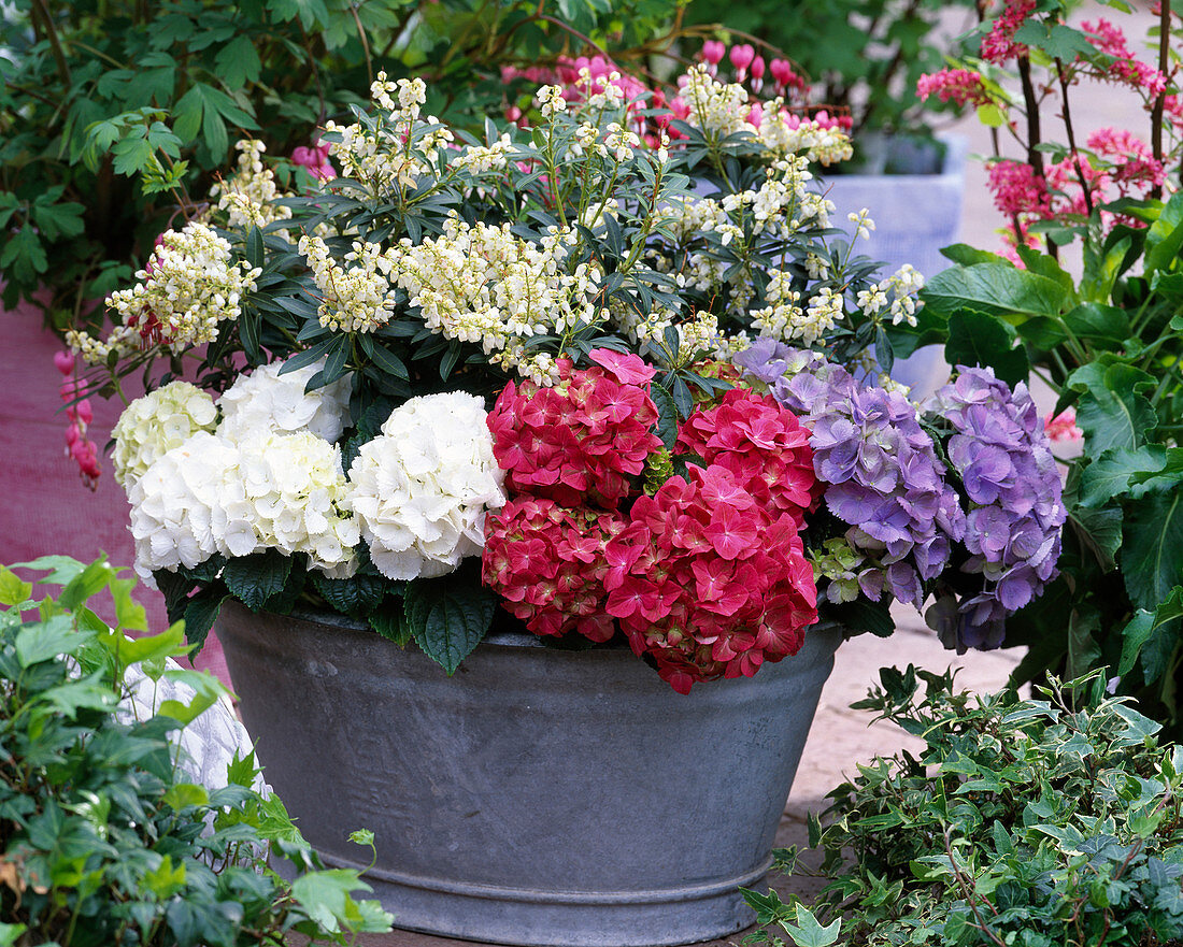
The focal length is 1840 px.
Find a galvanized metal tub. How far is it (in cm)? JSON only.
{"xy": [525, 777], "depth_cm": 161.4}
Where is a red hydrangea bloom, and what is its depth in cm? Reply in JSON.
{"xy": [711, 579], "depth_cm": 148.1}
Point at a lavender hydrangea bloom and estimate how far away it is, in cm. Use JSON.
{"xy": [998, 504], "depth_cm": 162.2}
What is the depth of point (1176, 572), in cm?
168.3
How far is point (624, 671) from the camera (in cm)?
158.1
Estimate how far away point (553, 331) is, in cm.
163.0
